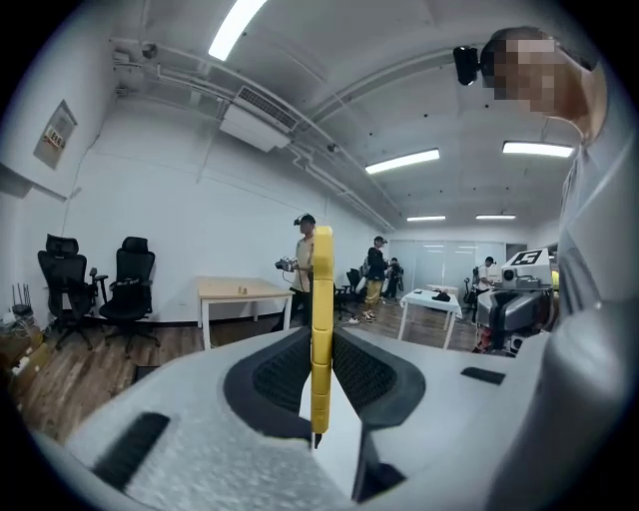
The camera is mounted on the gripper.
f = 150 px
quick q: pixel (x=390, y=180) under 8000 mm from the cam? yes
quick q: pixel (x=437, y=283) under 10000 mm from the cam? yes
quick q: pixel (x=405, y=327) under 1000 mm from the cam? no
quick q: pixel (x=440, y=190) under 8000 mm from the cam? yes
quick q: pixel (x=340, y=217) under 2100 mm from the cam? no
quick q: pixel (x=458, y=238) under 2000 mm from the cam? no
